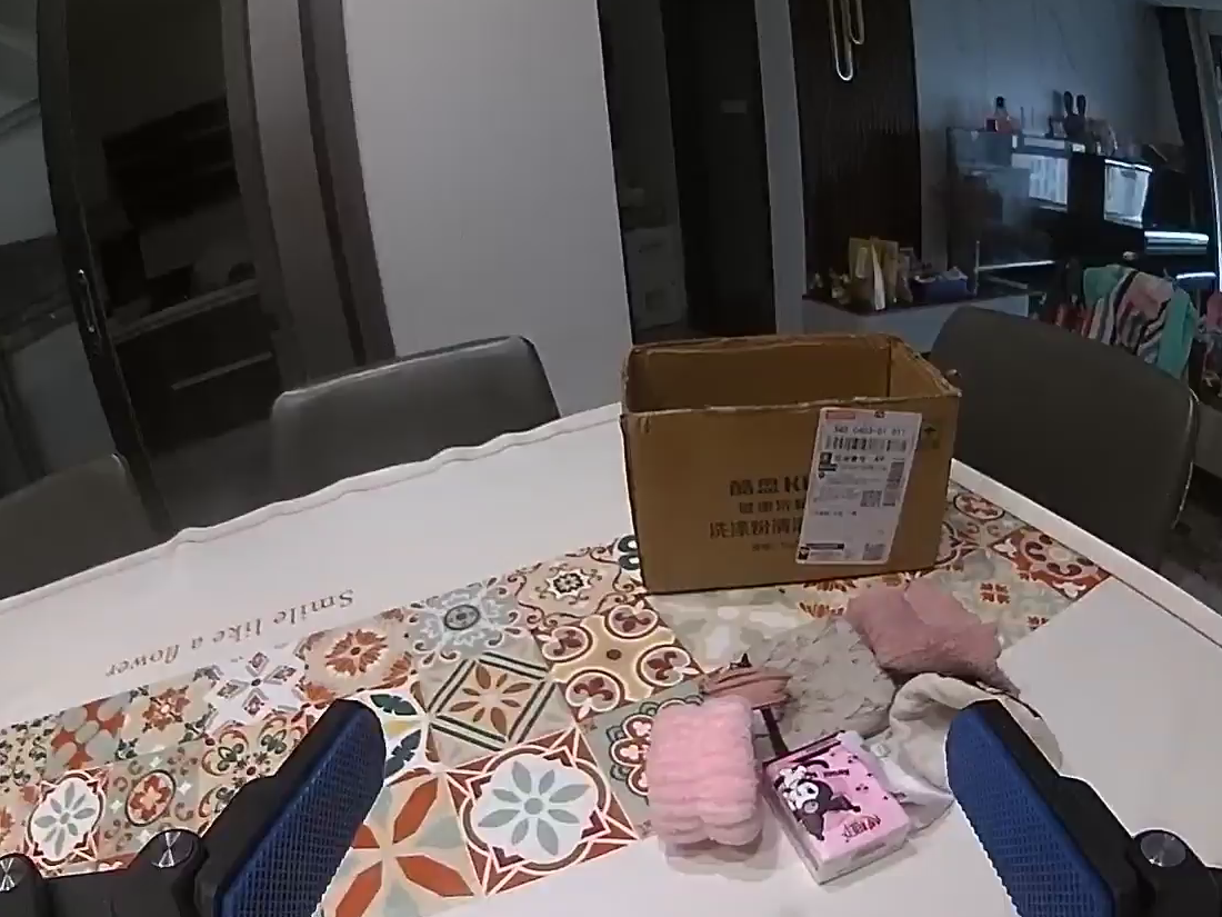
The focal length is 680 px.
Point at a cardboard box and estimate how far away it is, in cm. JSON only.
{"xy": [719, 415], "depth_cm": 43.2}
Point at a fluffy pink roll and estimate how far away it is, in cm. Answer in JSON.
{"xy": [701, 766], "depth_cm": 30.4}
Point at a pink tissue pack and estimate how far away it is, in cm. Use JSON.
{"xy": [830, 796], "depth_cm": 31.1}
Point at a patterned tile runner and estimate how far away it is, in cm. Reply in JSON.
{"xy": [521, 690], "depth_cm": 43.5}
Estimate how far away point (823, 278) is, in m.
2.62
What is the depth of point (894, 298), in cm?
247.9
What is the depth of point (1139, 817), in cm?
28.5
